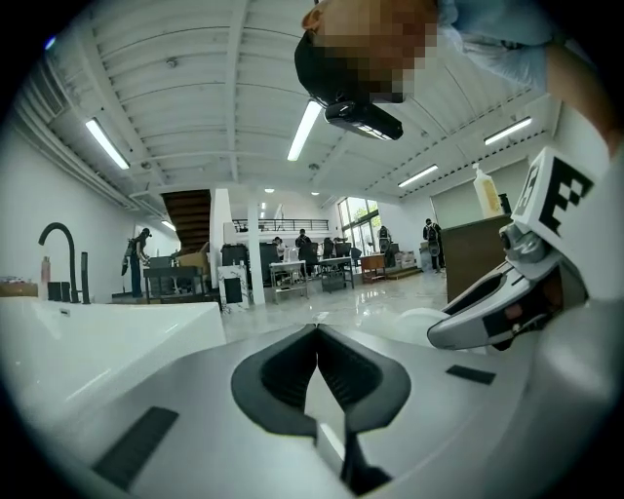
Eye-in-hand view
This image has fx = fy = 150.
Give the depth of the point at (266, 255) relative to the camera. No need to be exact. Reply in plain English.
Answer:
Looks like 11 feet.
Give the depth of the point at (250, 177) relative to the camera. No need to be exact. Reply in plain English.
Answer:
Looks like 10 feet.
Give the depth of the point at (205, 195) relative to the camera. No need to be exact. Reply in plain English.
Answer:
Looks like 10 feet.
Give the depth of the point at (390, 183) relative to the camera. No need to be exact. Reply in plain English.
Answer:
Looks like 13 feet.
Give the depth of the point at (318, 176) relative to the camera. No need to be exact. Reply in plain English.
Answer:
Looks like 11 feet.
Give the depth of the point at (424, 257) relative to the camera. No need to be exact. Reply in plain English.
Answer:
Looks like 13 feet.
distance from camera to the point at (353, 174)? No need to be exact. Reply in plain English.
Answer:
Roughly 12 feet.
If I drew a straight line from the point at (390, 183) to the point at (424, 257), how long would it be? No need to be exact. Reply in plain English.
Answer:
I get 9 feet.
